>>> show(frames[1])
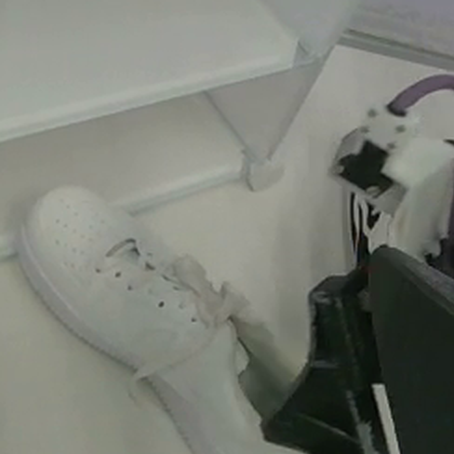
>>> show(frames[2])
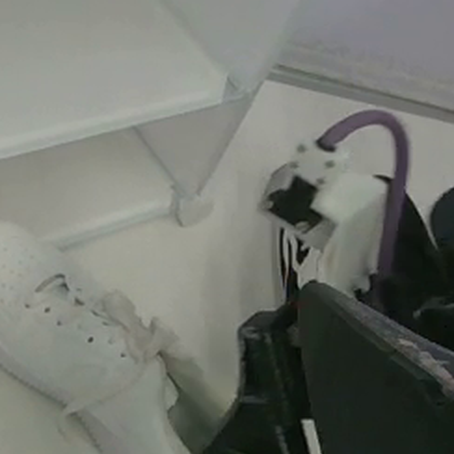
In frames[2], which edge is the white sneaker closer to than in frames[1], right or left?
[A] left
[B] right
A
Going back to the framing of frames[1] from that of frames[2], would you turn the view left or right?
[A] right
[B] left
B
